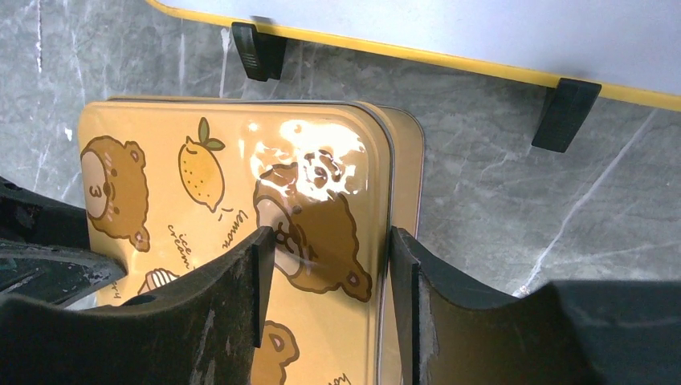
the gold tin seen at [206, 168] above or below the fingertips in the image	above
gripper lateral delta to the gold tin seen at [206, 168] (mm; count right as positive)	-58
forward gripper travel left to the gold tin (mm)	27
